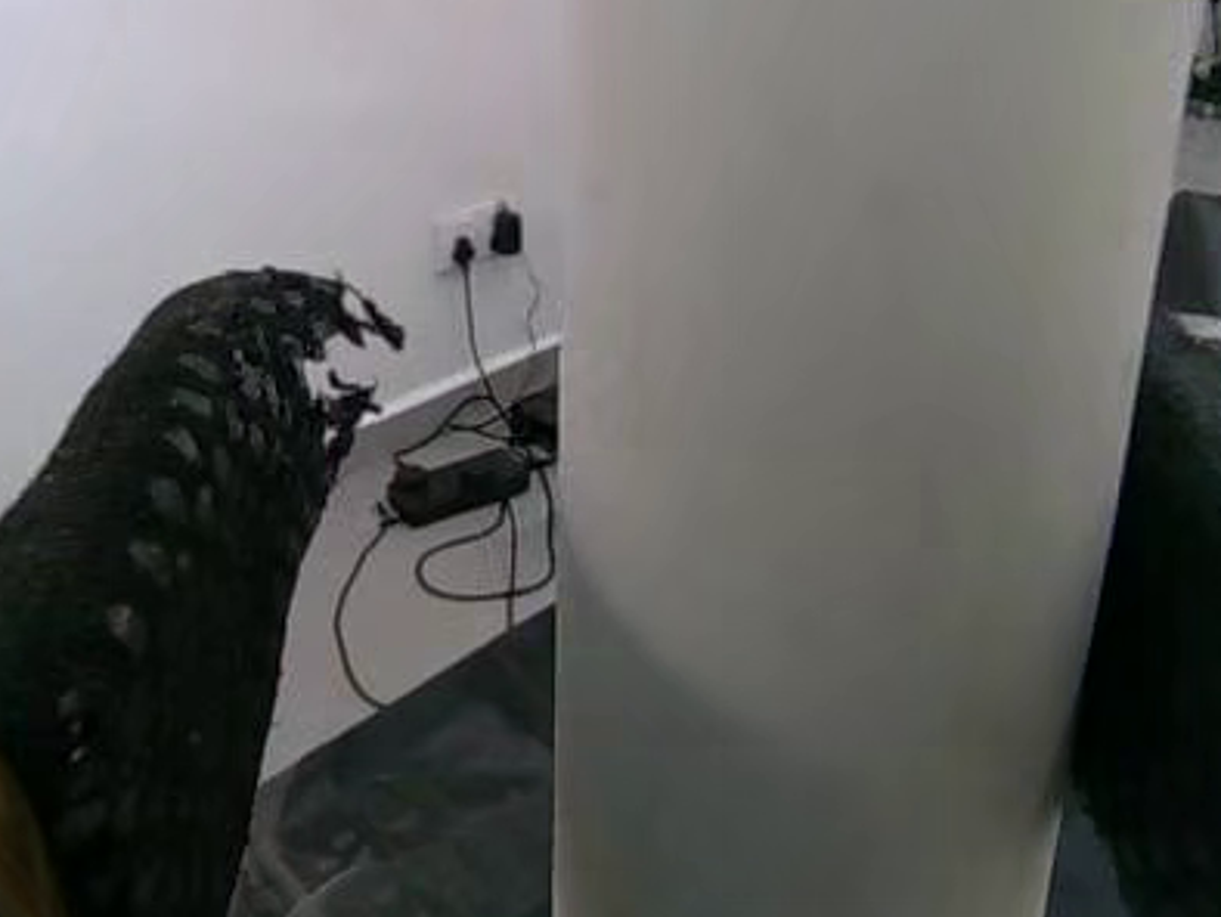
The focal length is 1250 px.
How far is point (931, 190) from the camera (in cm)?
6.0
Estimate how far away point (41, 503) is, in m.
0.07
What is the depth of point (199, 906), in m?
0.06
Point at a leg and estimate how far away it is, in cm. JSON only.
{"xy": [894, 302], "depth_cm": 6.2}
